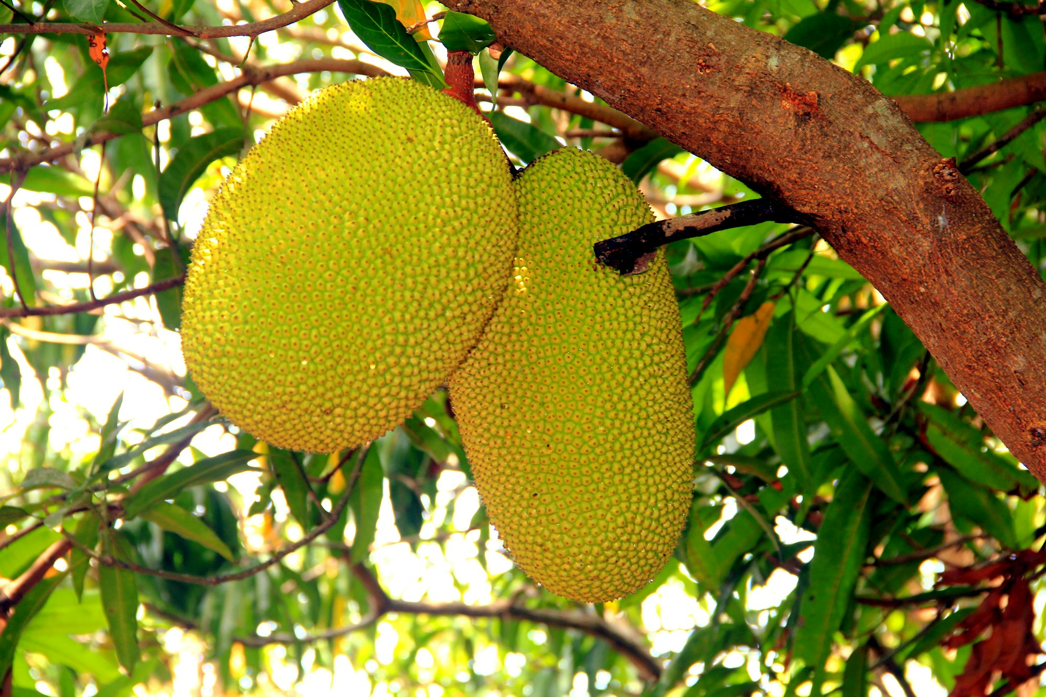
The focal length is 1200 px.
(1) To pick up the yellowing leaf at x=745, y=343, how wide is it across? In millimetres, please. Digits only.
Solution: 34
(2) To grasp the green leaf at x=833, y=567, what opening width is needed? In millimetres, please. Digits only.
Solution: 50
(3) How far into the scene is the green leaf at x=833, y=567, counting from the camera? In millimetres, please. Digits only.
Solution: 1204
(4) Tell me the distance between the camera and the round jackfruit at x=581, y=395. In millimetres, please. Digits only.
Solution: 951
